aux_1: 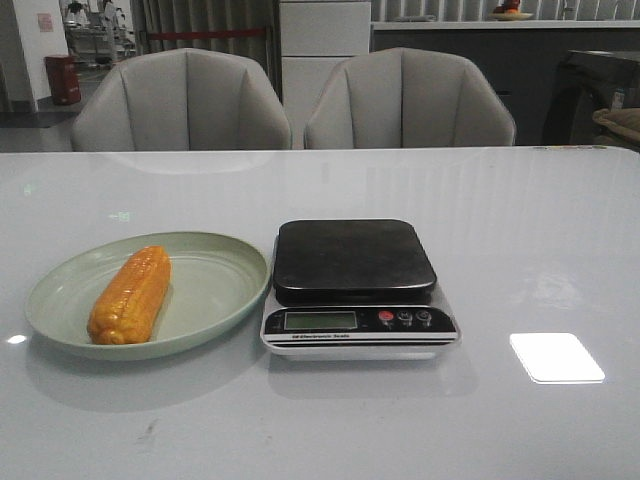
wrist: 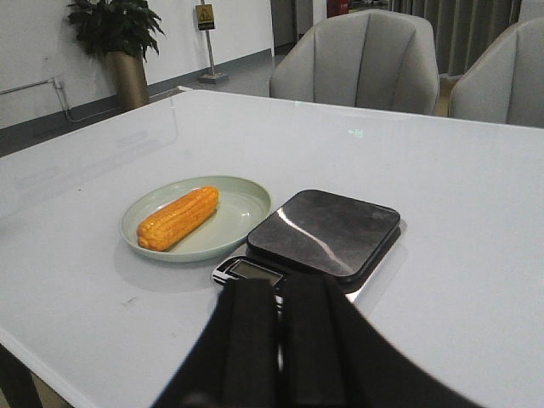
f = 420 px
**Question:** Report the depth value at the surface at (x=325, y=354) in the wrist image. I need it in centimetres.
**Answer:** 8.4 centimeters.

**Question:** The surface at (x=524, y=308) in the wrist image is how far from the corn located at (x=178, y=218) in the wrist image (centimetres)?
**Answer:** 37.6 centimeters.

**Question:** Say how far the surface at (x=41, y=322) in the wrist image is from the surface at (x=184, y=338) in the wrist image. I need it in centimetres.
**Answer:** 15.7 centimeters.

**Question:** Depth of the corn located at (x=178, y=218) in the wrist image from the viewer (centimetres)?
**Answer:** 51.3 centimeters.

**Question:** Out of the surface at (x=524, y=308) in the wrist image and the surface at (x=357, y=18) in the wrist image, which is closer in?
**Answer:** The surface at (x=524, y=308) in the wrist image.

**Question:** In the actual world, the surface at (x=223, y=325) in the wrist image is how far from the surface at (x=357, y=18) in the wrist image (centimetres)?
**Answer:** 127.4 centimeters.

